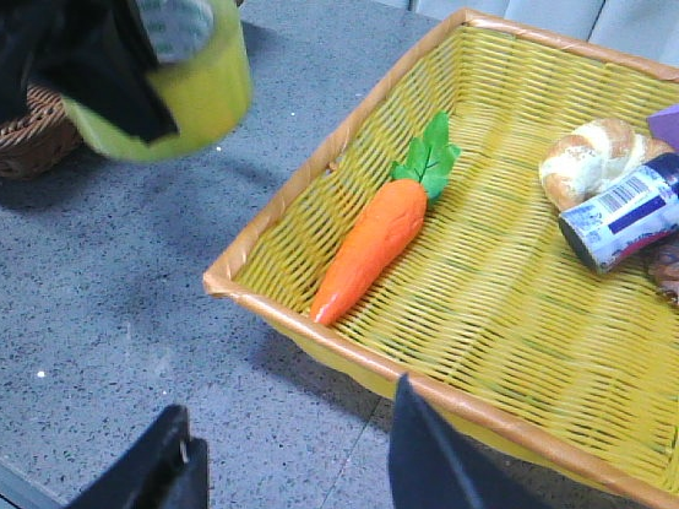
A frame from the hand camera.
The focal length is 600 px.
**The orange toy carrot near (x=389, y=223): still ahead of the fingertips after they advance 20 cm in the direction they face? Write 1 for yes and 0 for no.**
1

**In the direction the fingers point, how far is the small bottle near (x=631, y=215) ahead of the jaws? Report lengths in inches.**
Roughly 10.8 in.

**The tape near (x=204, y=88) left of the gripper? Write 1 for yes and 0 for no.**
1

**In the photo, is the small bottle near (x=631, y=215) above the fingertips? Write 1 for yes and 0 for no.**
1.

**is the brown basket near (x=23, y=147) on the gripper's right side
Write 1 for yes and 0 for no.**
0

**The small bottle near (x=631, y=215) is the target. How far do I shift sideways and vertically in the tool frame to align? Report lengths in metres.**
Right by 0.213 m, down by 0.025 m.

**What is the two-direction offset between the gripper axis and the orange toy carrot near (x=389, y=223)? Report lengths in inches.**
Right by 2.5 in, down by 1.3 in.

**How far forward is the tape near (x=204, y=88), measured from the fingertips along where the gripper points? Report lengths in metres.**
Roughly 0.223 m.

